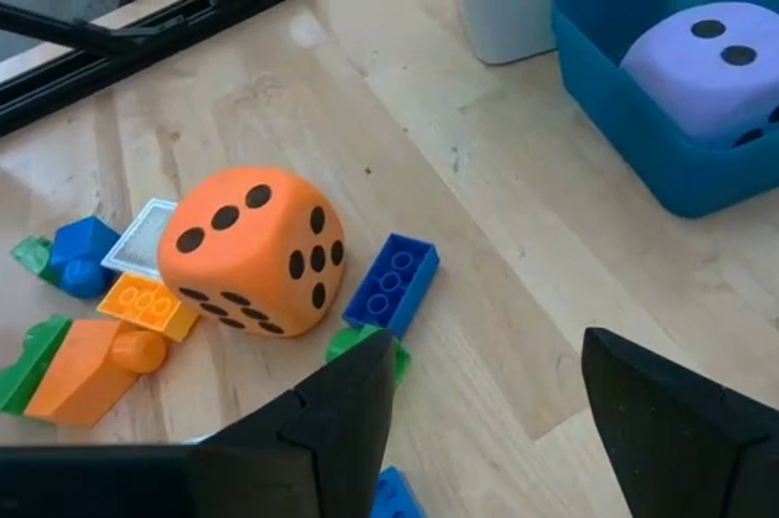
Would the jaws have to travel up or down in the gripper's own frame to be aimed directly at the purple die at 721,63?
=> up
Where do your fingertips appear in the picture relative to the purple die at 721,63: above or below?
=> below
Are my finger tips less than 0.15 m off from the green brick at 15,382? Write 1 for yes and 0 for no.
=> 0
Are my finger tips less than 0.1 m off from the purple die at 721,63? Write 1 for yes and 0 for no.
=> 0
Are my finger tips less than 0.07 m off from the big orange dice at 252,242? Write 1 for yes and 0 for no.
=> 0
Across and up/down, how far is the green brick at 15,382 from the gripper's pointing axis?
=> 0.275 m to the left; 0.113 m down
